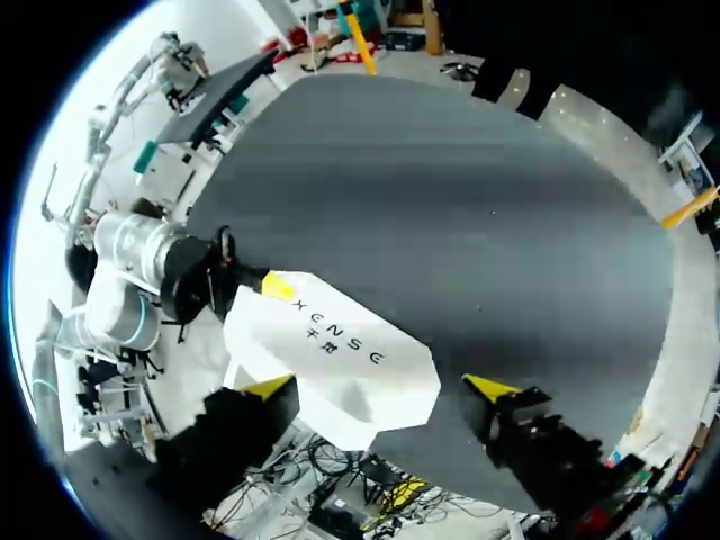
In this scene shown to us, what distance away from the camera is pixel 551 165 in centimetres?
30.5

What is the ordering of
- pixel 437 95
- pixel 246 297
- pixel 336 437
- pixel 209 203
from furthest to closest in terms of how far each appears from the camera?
pixel 209 203
pixel 437 95
pixel 246 297
pixel 336 437

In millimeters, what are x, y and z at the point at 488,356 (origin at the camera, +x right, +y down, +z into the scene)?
(159, 96, 297)

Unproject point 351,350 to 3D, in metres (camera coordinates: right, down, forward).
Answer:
(-0.027, 0.067, 0.247)

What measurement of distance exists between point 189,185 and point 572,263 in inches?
121.46

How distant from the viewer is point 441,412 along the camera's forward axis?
0.985ft

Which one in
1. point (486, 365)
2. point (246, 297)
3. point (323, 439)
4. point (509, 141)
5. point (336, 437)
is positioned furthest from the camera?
point (323, 439)

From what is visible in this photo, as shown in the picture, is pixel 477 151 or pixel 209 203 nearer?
pixel 477 151

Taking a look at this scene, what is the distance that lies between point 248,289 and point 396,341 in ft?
0.649

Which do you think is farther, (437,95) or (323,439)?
(323,439)

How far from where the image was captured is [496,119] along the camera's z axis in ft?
1.120

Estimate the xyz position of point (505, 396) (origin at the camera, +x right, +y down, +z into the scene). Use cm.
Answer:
(4.9, 4.1, 7.3)

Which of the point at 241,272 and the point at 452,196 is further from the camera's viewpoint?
the point at 452,196

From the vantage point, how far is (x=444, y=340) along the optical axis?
1.036 feet

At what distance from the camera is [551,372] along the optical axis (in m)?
0.267

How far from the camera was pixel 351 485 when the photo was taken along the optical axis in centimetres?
81.7

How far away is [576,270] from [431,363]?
281mm

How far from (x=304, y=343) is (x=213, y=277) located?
153 mm

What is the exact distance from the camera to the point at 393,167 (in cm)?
37.4

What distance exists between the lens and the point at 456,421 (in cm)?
29.3

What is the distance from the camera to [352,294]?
0.357m

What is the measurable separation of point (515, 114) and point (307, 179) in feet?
1.534

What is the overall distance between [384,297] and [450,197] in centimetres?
19.1
